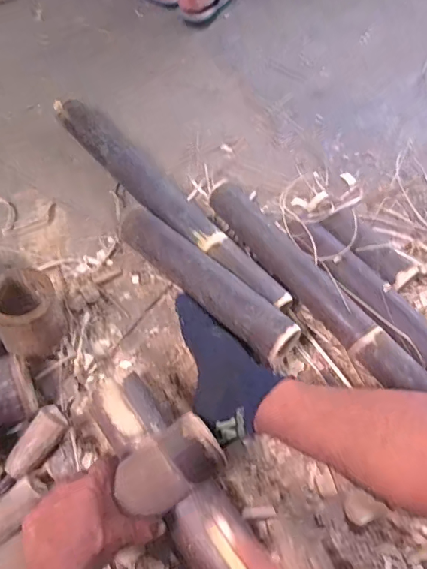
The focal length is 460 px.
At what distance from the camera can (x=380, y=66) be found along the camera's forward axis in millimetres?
1136

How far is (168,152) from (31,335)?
0.484 meters

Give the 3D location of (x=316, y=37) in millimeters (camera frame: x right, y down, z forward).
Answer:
(268, -643, 1185)

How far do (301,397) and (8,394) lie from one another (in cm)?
35.9

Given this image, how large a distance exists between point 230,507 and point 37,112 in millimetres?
844

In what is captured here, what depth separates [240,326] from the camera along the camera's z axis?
640 millimetres

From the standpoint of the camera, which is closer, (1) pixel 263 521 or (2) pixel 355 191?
(1) pixel 263 521

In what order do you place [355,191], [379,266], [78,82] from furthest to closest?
[78,82], [355,191], [379,266]

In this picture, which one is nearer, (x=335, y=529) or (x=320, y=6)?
(x=335, y=529)

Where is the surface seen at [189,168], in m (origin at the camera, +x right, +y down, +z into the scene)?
(-0.049, -0.232, 0.912)

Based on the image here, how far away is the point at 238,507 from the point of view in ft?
1.913

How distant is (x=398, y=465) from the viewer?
1.369ft

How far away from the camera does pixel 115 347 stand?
26.95 inches

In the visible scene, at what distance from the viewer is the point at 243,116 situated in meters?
1.012

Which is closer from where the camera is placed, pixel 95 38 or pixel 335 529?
pixel 335 529

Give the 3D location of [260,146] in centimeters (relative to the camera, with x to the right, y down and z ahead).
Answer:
(10.0, -29.3, 96.9)

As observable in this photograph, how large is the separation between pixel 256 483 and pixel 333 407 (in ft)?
0.618

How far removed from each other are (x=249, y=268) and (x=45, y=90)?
0.656m

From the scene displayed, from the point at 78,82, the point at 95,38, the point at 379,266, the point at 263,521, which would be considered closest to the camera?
the point at 263,521

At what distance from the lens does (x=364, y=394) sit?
48.0 cm

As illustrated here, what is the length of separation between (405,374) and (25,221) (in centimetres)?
66.0

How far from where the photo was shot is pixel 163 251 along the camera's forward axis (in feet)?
2.302

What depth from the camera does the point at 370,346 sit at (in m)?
0.669
